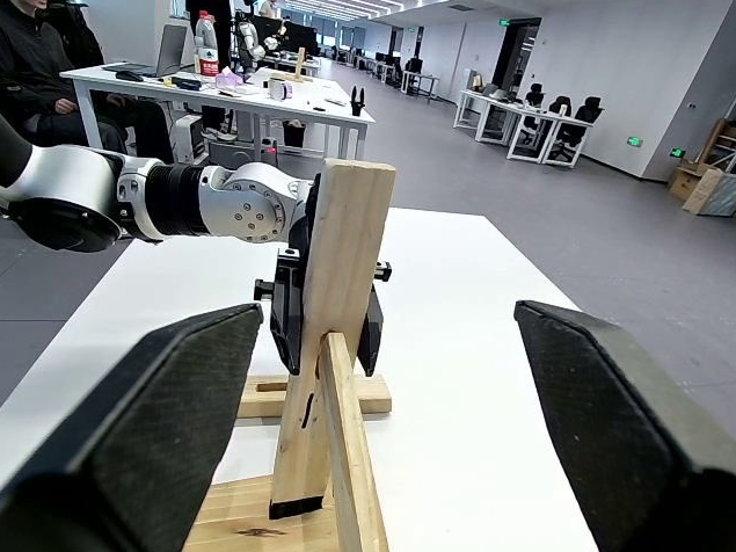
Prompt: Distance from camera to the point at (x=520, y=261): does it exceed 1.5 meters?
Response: no

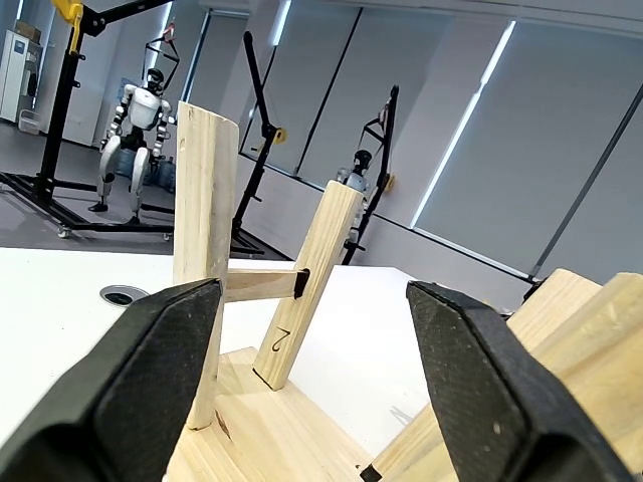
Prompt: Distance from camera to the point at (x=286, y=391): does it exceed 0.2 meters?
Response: yes

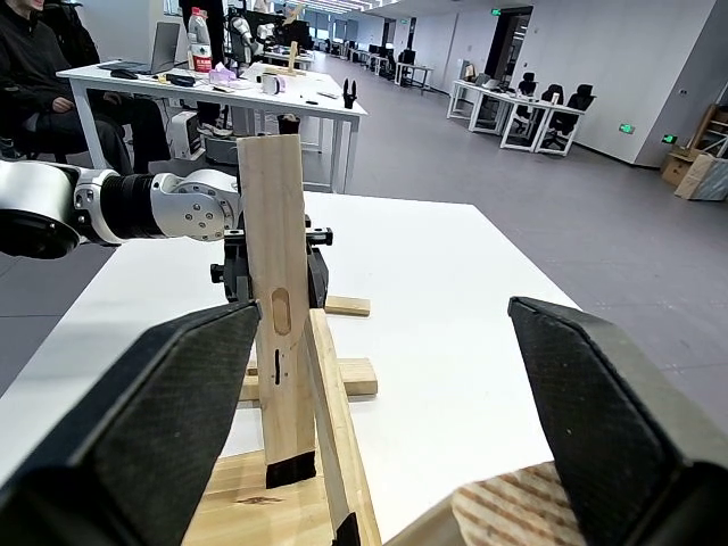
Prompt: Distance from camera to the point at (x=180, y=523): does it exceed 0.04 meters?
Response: yes

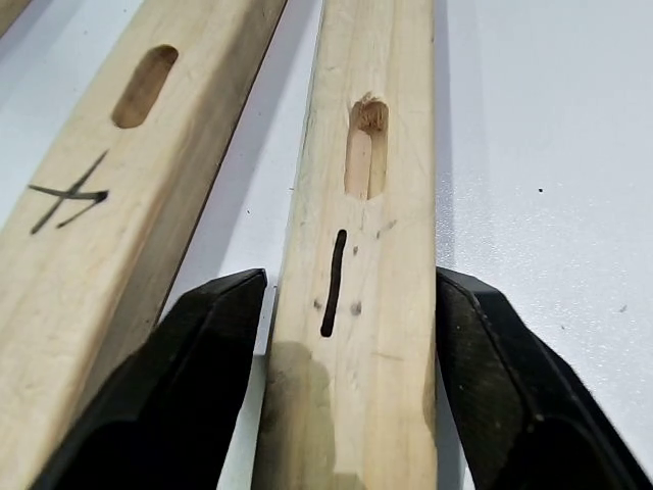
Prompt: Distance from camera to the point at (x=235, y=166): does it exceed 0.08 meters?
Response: yes

